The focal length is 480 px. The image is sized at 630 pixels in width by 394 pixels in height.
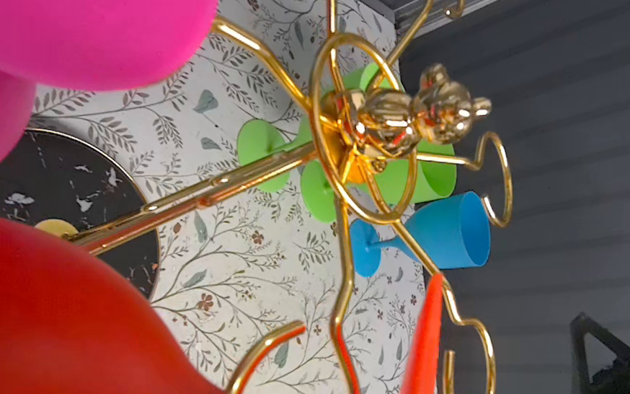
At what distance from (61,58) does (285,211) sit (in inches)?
18.42

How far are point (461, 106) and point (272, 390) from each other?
1.347ft

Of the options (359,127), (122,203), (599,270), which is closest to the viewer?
(359,127)

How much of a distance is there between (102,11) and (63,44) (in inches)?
0.44

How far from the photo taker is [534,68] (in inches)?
28.90

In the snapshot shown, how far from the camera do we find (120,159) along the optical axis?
0.433 meters

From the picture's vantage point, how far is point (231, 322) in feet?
1.569

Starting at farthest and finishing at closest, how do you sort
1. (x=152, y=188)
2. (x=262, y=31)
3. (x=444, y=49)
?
(x=444, y=49) > (x=262, y=31) > (x=152, y=188)

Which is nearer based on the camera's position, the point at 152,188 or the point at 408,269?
the point at 152,188

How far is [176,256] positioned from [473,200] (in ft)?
1.089

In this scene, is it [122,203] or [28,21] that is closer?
[28,21]

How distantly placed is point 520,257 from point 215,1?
706mm

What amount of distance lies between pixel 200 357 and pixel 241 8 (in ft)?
1.146

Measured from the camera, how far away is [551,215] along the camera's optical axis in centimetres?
69.6

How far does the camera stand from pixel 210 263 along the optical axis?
0.475m

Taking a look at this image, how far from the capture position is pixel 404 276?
0.720 meters

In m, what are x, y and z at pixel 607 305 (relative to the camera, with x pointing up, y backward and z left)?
(-0.145, -0.631, -0.420)

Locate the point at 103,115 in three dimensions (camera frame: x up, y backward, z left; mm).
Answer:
(58, -431, 166)

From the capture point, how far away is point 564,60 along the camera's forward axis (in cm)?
70.5

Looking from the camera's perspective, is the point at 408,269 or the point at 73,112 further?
the point at 408,269

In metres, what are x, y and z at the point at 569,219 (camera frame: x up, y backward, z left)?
(-0.032, -0.677, -0.380)

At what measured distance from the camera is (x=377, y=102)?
17.7cm

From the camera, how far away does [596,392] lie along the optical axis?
1.144 ft
